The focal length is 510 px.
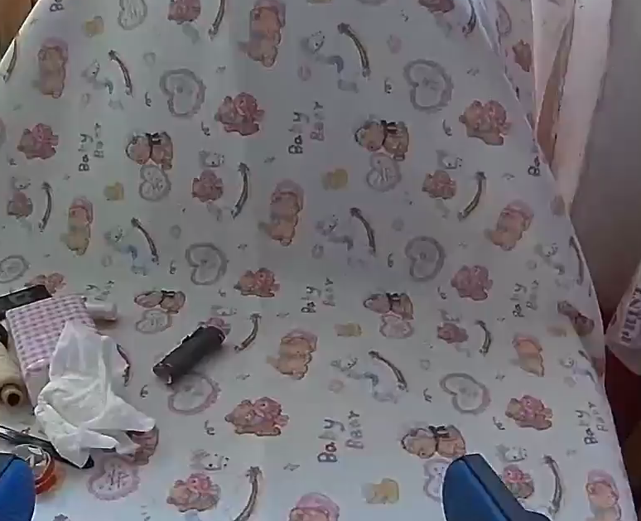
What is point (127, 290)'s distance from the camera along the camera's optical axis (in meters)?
0.358

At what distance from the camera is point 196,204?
0.367 m

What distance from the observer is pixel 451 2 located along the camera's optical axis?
0.949ft

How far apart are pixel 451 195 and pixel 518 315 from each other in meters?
0.111

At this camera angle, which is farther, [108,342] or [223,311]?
[223,311]

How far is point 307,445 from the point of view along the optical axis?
0.252 meters

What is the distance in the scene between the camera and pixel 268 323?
33.9cm

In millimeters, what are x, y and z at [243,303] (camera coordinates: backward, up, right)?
(-358, -31, -55)

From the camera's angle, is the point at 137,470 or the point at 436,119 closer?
the point at 137,470

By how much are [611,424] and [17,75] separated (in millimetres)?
487

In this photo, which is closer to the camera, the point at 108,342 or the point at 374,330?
the point at 108,342

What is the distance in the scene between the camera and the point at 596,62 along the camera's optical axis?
422mm

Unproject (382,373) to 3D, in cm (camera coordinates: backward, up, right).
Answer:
(-30.7, -6.9, 3.9)

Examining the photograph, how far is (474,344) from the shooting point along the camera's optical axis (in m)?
0.344

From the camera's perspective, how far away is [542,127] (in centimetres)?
53.9

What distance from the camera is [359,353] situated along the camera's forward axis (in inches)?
12.69

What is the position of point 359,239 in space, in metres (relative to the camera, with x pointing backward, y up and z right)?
(-0.379, 0.016, 0.029)

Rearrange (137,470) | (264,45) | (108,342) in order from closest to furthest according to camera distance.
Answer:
1. (137,470)
2. (108,342)
3. (264,45)

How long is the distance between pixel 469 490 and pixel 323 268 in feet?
0.960

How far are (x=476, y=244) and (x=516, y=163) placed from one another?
75 millimetres

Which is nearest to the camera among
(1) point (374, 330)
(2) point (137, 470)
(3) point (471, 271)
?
(2) point (137, 470)

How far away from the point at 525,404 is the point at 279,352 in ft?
0.529

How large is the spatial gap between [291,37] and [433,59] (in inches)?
3.67
